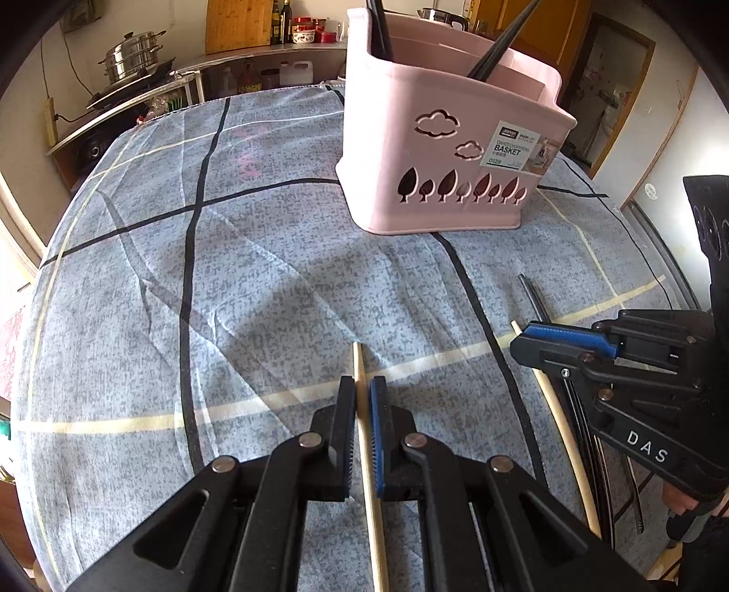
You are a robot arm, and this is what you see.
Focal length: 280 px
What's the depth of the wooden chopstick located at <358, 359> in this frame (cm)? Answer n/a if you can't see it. 13.0
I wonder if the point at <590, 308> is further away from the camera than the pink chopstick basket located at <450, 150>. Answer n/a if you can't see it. yes
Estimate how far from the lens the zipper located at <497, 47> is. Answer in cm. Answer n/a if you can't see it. n/a
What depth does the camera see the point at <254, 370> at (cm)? 12.1
